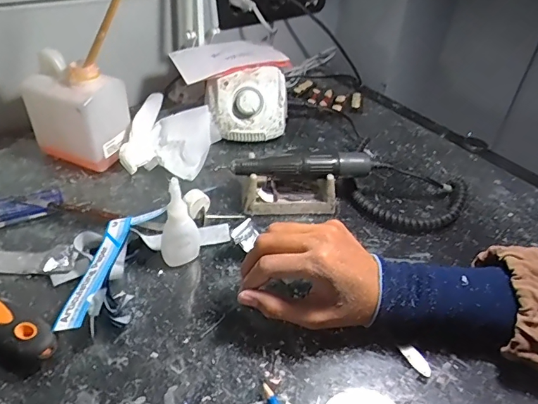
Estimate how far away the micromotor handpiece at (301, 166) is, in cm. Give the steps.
Endpoints: (231, 166), (373, 163)
Physical size ≈ 15.1 cm
Size in the image = √((373 − 231)² + (166 − 163)²) = 142 px
Focal length ≈ 430 px
Depth = focal length × physical size / size in the image = 430 × 15.1 / 142 = 45.7 cm
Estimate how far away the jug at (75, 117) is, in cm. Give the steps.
Endpoints: (20, 87), (126, 132)
Physical size ≈ 13.1 cm
Size in the image = √((126 − 20)² + (132 − 87)²) = 115 px
Depth = focal length × physical size / size in the image = 430 × 13.1 / 115 = 49.0 cm
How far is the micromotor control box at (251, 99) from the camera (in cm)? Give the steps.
Endpoints: (205, 103), (287, 103)
Physical size ≈ 11.0 cm
Size in the image = 287 − 205 = 82 px
Depth = focal length × physical size / size in the image = 430 × 11.0 / 82 = 57.7 cm
